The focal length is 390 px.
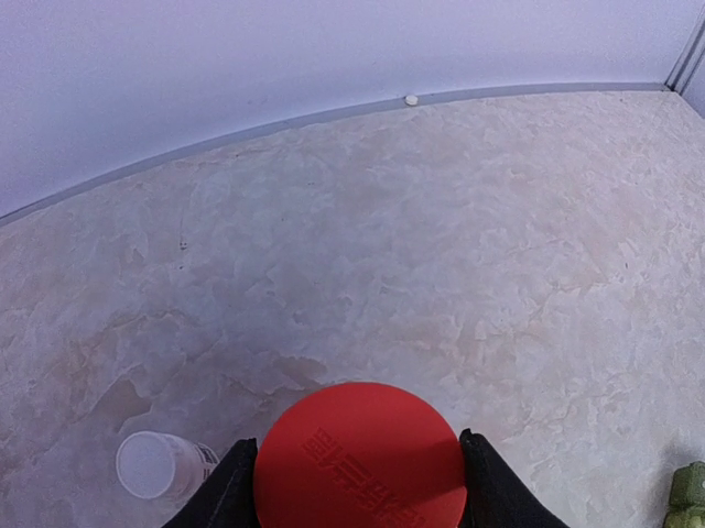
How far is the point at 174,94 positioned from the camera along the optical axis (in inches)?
11.30

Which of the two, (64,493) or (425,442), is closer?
(425,442)

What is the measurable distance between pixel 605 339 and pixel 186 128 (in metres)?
0.379

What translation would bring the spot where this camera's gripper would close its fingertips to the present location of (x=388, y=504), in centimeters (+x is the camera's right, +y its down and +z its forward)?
(0.7, 0.3, -1.8)

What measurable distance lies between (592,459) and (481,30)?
384mm

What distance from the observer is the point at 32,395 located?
0.187m

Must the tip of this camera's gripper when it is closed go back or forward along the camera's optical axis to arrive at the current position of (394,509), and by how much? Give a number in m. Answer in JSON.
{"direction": "back", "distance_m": 0.019}

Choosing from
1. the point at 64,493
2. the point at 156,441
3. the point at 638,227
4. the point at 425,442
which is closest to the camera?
the point at 425,442

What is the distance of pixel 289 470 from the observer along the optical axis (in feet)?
0.264

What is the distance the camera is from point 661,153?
336mm

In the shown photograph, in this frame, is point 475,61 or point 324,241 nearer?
point 324,241

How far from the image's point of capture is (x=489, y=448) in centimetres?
8.3

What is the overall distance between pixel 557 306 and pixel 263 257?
197 millimetres

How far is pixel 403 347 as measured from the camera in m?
0.219

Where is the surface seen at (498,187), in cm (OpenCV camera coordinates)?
(11.3, -6.1, 28.7)

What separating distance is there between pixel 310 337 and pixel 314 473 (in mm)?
141

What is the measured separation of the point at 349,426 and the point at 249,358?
5.51 inches

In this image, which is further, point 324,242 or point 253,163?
point 253,163

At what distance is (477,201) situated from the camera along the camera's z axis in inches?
10.96

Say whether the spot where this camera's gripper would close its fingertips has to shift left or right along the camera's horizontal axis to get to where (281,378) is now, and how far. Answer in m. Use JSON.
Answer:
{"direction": "left", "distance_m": 0.041}

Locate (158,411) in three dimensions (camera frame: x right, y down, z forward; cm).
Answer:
(-11.2, 8.4, 19.2)

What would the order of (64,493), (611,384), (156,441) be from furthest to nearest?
(611,384) → (64,493) → (156,441)

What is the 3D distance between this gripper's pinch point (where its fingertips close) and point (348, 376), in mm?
115

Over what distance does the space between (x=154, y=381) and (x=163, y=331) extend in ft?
0.105

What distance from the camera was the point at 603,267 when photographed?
25.1cm

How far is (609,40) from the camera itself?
1.231 feet

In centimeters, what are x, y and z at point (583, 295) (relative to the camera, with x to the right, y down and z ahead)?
(15.9, 2.1, 23.8)
